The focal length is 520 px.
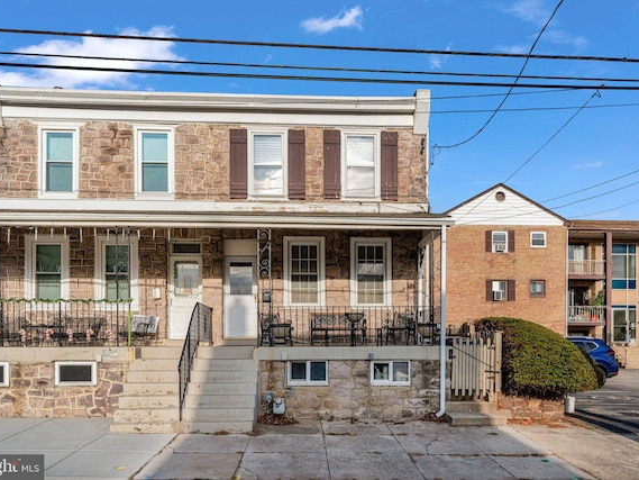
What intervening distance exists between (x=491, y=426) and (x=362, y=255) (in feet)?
15.8

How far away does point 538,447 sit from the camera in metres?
8.57

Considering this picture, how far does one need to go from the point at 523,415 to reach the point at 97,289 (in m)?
9.95

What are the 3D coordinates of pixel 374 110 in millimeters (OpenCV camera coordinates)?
(1364, -3196, 12742)

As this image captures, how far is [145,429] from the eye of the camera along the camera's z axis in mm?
9101

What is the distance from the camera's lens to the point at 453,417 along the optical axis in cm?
1006

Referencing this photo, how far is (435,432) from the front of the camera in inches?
377

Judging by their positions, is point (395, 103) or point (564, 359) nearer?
point (564, 359)

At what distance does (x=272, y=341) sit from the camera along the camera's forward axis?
35.8ft

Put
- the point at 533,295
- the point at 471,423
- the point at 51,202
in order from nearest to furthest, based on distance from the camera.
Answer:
1. the point at 471,423
2. the point at 51,202
3. the point at 533,295

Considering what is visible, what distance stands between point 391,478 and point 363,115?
8.60 m

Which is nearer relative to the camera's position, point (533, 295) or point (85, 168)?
point (85, 168)

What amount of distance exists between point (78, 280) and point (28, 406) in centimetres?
307

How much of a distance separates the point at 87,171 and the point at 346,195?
626cm

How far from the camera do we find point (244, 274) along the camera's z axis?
12.6m

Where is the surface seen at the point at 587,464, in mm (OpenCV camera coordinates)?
(4045, 3384, 7721)

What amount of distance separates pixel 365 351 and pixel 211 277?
13.6ft

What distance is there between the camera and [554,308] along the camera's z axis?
2648cm

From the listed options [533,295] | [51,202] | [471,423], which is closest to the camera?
[471,423]

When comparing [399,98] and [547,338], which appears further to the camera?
[399,98]

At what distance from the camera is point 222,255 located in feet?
40.9

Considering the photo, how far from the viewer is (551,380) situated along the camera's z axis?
33.4 feet

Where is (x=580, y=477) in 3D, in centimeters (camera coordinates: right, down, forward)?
(363, 330, 713)
